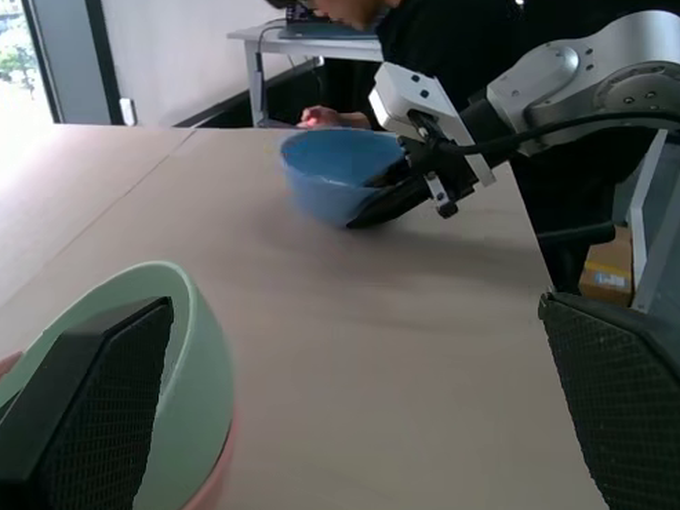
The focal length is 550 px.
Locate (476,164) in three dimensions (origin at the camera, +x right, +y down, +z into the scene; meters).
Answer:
(0.091, -0.060, 0.370)

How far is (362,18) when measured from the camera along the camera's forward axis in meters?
0.909

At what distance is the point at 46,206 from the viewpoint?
540 mm

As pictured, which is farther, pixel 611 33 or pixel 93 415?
pixel 611 33

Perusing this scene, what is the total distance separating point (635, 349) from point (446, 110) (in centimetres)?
30.9

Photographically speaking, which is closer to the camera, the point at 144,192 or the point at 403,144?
the point at 403,144

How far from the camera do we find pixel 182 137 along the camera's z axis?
744 millimetres

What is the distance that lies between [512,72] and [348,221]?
0.166 meters

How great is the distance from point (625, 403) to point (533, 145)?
32.9cm

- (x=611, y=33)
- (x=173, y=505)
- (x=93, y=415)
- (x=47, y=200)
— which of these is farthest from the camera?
(x=47, y=200)

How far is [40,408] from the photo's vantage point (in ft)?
0.199

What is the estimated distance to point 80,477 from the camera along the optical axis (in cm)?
6.1

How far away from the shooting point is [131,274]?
0.239m

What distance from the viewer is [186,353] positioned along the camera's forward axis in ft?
0.587

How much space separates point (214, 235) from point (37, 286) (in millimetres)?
146

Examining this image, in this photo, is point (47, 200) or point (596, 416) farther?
point (47, 200)

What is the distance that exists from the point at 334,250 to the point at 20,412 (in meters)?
0.374

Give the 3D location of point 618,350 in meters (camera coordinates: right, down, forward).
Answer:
(0.040, 0.014, 0.079)

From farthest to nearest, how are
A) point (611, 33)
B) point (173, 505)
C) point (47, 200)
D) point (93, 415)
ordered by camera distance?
point (47, 200), point (611, 33), point (173, 505), point (93, 415)

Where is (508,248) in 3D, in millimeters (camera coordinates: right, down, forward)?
(131, -5, 434)

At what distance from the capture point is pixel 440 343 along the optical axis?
1.094ft

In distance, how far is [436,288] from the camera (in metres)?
0.386

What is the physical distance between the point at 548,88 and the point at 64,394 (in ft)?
1.188
